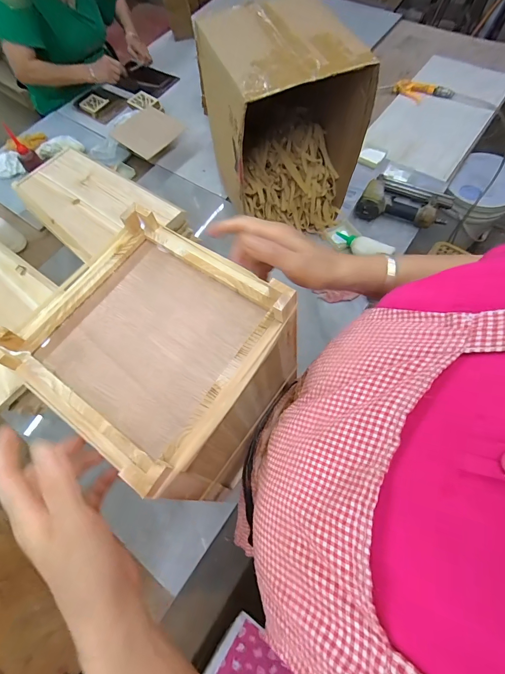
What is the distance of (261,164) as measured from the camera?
2.527ft

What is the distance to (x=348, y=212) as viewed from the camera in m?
0.878

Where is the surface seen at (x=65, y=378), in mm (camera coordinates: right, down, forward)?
(-184, 40, 308)

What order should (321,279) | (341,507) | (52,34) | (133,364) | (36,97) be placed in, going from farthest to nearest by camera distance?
(36,97)
(52,34)
(321,279)
(133,364)
(341,507)

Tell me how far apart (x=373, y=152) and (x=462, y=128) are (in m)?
0.312

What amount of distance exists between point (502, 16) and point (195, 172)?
76.96 inches

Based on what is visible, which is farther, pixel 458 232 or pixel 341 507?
pixel 458 232

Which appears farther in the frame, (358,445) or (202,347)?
(202,347)

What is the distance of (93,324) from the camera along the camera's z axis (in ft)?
1.078

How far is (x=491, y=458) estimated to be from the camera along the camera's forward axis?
0.508 ft

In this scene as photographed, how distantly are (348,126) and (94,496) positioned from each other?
2.702 feet

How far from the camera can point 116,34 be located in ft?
4.692

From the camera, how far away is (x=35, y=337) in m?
0.313

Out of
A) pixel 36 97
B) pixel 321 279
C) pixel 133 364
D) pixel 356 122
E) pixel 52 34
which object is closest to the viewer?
pixel 133 364

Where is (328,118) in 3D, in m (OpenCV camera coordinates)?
(0.175, -0.510, 0.729)

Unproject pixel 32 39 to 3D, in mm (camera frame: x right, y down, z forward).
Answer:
(-696, -937, 950)

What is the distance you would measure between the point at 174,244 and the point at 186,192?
0.697 m

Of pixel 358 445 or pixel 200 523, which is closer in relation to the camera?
pixel 358 445

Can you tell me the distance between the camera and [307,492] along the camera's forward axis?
20.6 centimetres

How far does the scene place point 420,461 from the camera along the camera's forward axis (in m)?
0.172

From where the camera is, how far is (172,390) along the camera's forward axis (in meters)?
0.301

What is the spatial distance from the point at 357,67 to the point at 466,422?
61.3 centimetres

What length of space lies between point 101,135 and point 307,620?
4.305 feet
